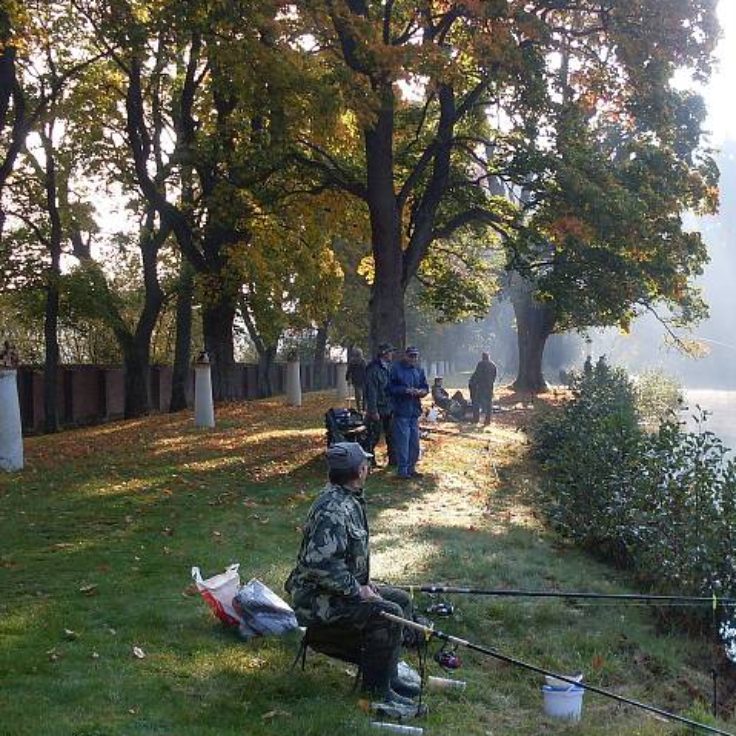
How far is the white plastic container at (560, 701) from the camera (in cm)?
664.5
